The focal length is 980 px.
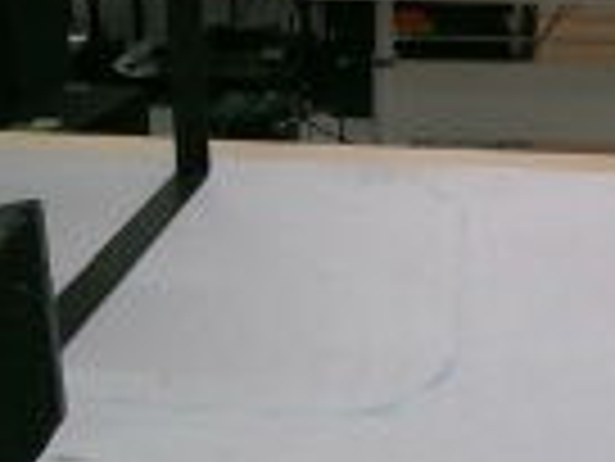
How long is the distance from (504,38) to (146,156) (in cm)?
185.0

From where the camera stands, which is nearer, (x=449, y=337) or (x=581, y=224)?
(x=449, y=337)

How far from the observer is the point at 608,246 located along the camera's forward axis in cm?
34.2

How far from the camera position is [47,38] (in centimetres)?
254.1

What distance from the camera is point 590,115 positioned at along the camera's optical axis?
169.1cm

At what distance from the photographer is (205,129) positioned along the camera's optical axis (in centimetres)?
41.7

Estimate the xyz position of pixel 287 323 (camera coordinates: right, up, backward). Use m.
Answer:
(-0.005, -0.027, -0.296)

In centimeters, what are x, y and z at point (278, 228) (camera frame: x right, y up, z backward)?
(-1.0, 0.1, -36.8)

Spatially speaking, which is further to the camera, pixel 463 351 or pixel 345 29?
pixel 345 29

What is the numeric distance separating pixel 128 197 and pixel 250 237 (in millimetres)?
69

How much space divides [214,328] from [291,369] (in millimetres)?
34

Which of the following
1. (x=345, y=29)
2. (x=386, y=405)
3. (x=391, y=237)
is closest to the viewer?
(x=386, y=405)

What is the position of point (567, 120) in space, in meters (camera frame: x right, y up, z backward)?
(0.465, 0.197, -1.704)

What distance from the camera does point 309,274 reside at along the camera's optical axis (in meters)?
0.330

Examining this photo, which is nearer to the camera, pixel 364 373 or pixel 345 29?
pixel 364 373

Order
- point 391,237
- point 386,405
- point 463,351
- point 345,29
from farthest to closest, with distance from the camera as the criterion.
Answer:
1. point 345,29
2. point 391,237
3. point 463,351
4. point 386,405

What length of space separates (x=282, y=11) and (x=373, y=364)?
298.7cm

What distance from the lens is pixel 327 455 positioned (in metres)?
0.235

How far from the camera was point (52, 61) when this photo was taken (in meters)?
2.581

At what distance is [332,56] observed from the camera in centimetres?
287.2

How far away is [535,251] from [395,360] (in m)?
0.091

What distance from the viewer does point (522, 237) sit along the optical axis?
0.352 m

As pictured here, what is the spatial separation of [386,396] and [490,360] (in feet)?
0.115
